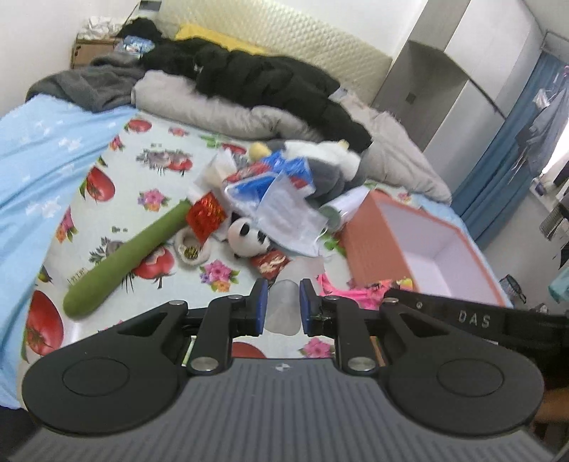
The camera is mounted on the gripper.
From where this photo was taken, how far away is the long green plush at <131, 249>?
[A] 1.87 m
[B] 0.31 m
[C] 1.03 m
[D] 0.56 m
=> B
how far the long green plush at <131, 249> from the black jacket at <270, 82>
[A] 0.64 m
[B] 1.36 m
=> A
Range to the black jacket at <270, 82>?
[A] 0.73 m
[B] 0.34 m
=> A
I need to know: is the flowered bedsheet at <157, 170> over 0.61 m from the camera?
[A] No
[B] Yes
=> A
